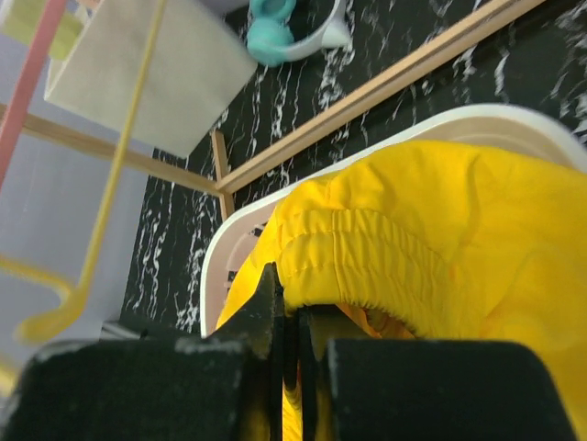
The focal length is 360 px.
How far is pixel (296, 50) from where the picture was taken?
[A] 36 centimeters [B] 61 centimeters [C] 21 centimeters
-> B
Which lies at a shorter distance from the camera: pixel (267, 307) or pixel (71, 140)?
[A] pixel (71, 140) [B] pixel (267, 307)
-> B
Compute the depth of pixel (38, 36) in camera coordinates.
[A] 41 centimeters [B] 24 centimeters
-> A
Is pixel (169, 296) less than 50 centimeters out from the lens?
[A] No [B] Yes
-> A
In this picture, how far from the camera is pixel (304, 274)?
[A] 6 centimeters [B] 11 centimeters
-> B
